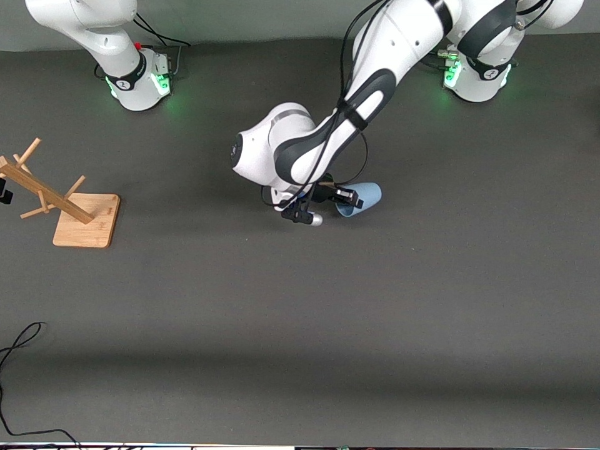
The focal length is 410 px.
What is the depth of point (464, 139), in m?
1.184
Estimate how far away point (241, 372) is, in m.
0.990
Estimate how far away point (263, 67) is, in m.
1.292
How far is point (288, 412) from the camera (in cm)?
95.3
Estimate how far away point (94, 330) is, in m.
1.030
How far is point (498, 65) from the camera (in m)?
1.095
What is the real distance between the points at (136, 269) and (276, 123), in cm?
59.4
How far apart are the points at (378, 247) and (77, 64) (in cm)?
114.1
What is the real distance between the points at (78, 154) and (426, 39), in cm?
103.8
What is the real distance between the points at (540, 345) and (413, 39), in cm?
77.8
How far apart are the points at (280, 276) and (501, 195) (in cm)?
64.2
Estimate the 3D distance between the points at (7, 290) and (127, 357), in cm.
39.5
